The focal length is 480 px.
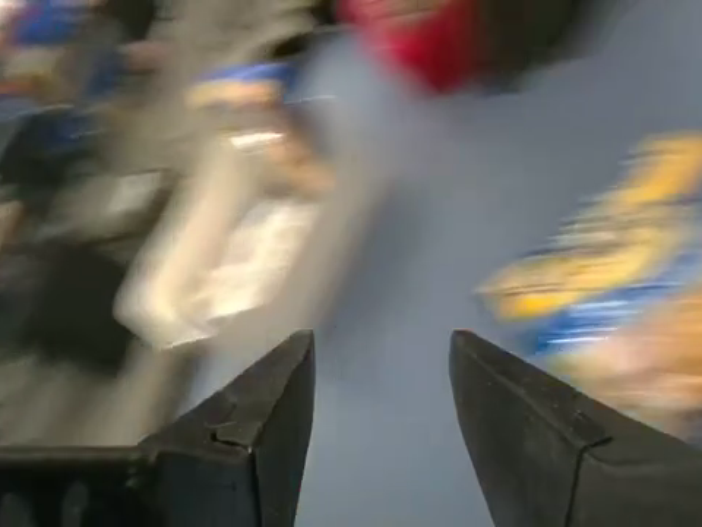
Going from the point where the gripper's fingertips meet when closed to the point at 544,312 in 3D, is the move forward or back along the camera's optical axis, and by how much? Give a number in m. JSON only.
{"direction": "forward", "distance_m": 0.110}

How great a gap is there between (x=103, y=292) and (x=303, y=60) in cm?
209.8

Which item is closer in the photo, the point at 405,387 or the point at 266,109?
the point at 405,387

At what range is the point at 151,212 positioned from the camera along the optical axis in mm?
3165

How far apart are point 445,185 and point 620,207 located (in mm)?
138

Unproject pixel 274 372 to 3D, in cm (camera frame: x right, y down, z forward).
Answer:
(-1.3, 1.9, 8.2)

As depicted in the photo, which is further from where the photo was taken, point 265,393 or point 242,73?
point 242,73

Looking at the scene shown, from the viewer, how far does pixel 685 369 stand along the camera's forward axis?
17.7 centimetres

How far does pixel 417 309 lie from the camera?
30.1cm

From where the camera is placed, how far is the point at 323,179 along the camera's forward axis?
33.4 centimetres

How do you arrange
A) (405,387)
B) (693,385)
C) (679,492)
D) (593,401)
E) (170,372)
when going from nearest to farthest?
1. (679,492)
2. (593,401)
3. (693,385)
4. (405,387)
5. (170,372)

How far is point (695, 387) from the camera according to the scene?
0.577ft

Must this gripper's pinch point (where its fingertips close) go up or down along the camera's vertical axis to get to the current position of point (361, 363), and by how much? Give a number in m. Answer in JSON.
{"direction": "down", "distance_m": 0.046}

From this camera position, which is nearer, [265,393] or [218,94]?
[265,393]

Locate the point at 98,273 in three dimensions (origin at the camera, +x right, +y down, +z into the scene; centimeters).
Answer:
(-124.4, 4.7, 229.5)

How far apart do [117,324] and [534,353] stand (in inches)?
96.89

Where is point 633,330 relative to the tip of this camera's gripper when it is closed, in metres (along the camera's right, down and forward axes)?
(0.105, 0.006, 0.080)

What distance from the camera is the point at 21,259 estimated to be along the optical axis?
265.7 centimetres

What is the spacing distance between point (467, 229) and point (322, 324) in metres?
0.127

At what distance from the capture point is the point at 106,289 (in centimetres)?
230.8

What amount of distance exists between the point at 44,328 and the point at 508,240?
7.619ft

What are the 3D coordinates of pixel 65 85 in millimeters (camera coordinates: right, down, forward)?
(-1957, -1216, 3179)

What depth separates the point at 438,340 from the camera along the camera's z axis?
281 mm

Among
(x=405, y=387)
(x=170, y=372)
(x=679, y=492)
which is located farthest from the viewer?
(x=170, y=372)

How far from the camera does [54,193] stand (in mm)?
3033

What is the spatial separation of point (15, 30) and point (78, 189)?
1.084m

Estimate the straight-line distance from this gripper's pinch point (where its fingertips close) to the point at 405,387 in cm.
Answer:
18.0
